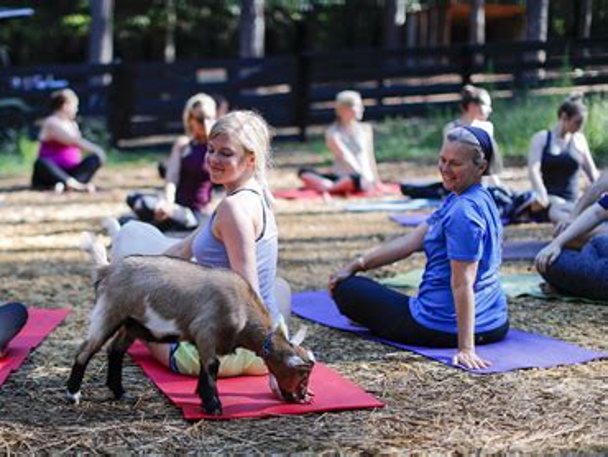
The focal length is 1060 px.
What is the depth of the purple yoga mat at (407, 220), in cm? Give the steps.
Edges: (389, 217), (429, 217)
Actual size ≈ 34.9 cm
Apparent size = 429 - 389 = 40 px
Distance = focal length · actual size / apparent size = 1060 · 34.9 / 40 = 924.9 cm
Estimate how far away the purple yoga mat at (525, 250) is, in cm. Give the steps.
Edges: (503, 243), (548, 243)
Actual size ≈ 31.6 cm
Apparent size = 548 - 503 = 45 px
Distance = focal length · actual size / apparent size = 1060 · 31.6 / 45 = 744.4 cm
